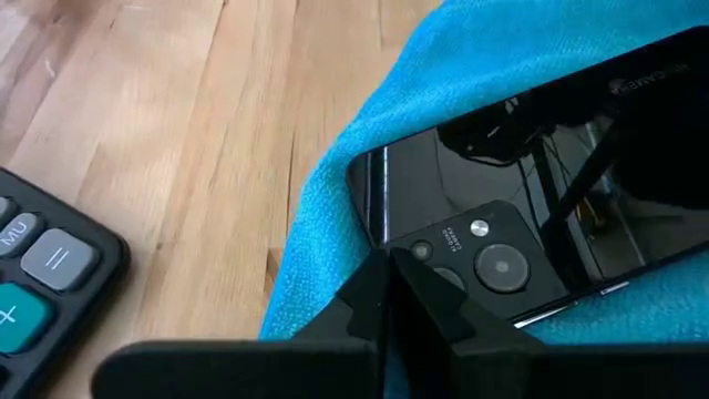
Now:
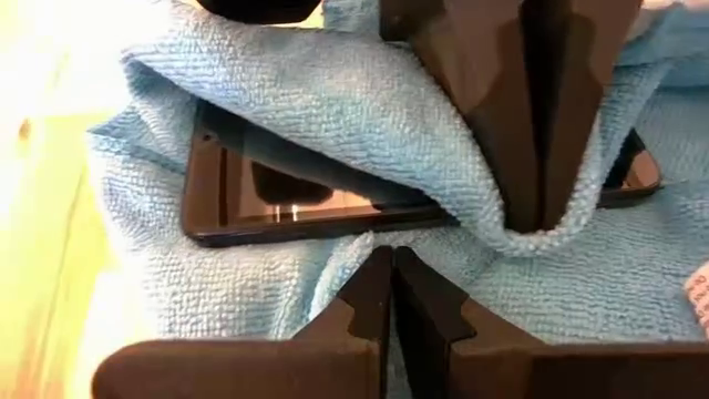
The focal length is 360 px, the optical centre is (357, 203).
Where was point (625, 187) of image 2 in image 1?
out of view
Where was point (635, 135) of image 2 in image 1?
out of view
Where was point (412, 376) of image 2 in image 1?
on the gripper
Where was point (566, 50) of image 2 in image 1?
out of view
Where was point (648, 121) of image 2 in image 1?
out of view
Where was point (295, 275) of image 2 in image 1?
out of view
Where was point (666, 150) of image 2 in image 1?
out of view
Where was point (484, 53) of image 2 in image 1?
out of view
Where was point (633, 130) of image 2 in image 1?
out of view
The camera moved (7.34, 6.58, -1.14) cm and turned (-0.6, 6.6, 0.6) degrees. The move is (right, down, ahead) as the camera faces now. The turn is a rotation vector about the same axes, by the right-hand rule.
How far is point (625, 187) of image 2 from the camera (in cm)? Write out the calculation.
Match in image 1: out of view, so can't triangulate
Depth by eye ≈ 11.1 cm
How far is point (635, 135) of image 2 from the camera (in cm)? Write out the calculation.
Match in image 1: out of view, so can't triangulate
Depth by eye ≈ 11.9 cm
